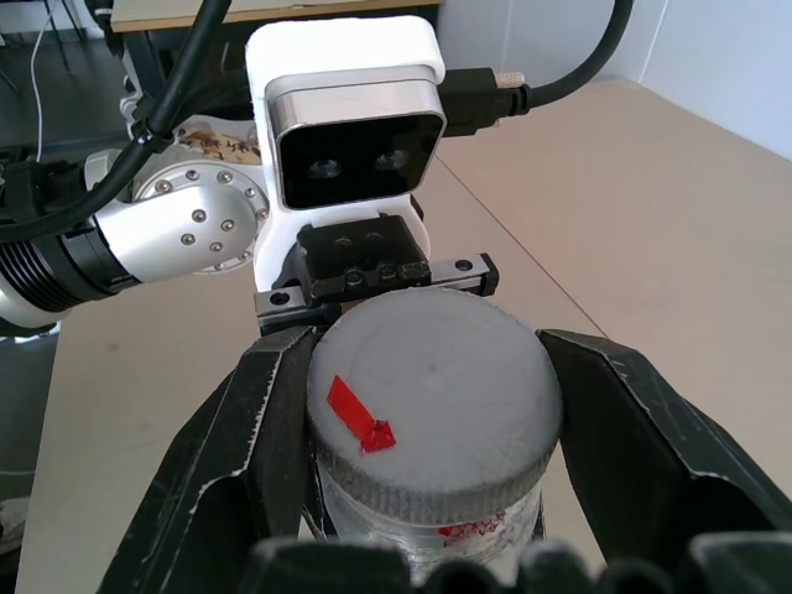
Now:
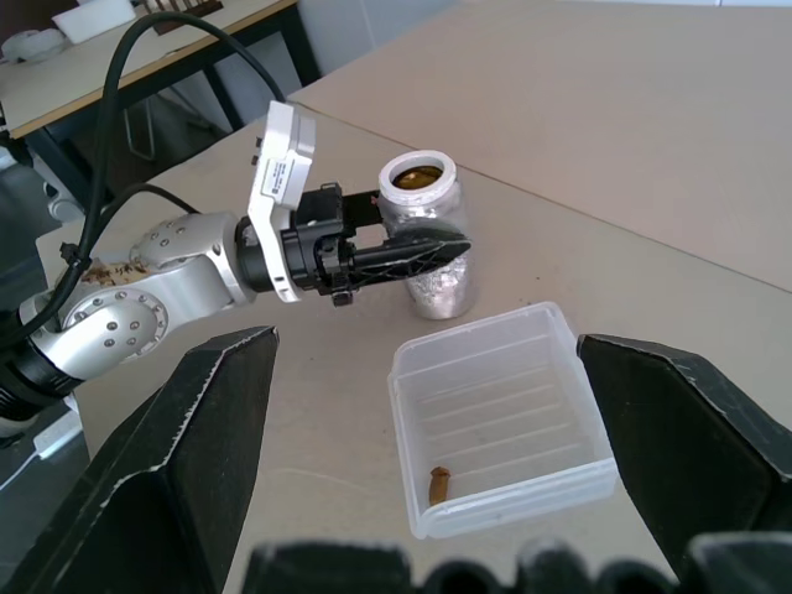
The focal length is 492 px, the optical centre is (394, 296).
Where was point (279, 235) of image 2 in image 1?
moved
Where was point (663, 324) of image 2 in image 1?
out of view
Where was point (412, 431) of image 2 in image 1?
out of view
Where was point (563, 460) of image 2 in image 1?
out of view
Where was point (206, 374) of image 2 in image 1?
on the gripper
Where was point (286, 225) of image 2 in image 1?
moved
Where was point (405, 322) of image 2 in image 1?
hidden
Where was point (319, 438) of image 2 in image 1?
out of view
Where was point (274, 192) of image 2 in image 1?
moved
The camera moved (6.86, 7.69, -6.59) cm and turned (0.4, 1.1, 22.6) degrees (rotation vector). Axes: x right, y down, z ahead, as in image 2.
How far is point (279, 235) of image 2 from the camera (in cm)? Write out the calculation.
In image 1: it moved, so can't triangulate
Depth ~ 27.1 cm
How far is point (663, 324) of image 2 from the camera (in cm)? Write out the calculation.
In image 1: out of view, so can't triangulate
Depth ~ 29.7 cm
